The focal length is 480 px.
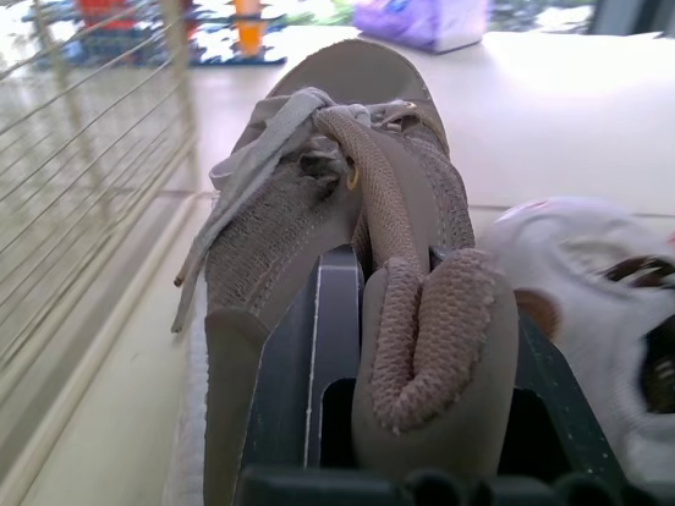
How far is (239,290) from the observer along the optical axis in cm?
11.3

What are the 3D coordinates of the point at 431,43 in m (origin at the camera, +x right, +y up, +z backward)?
(0.095, 0.217, -0.494)

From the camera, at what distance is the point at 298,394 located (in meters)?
0.060

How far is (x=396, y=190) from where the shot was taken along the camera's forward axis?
106 millimetres

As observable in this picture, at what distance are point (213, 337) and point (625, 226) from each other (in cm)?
13.4

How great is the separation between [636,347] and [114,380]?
0.153 metres

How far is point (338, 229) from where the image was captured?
113 mm

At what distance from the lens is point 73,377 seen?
154 mm

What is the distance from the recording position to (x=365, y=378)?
0.061 metres

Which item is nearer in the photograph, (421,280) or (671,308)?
(421,280)

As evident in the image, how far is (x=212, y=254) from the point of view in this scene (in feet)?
0.424

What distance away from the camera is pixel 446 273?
6.6 centimetres

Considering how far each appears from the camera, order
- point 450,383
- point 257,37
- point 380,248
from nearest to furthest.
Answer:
point 450,383
point 380,248
point 257,37

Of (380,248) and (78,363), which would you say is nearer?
(380,248)

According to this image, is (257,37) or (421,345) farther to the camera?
(257,37)

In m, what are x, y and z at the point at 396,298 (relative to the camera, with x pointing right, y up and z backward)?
(0.008, -0.006, -0.068)

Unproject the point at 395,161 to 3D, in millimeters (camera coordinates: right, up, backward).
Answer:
(14, 22, -116)

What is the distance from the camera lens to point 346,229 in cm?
11.2

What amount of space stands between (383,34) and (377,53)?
1.228 feet

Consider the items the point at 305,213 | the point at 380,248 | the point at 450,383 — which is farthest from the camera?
the point at 305,213

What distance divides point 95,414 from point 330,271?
108 millimetres

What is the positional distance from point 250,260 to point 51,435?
0.271 feet
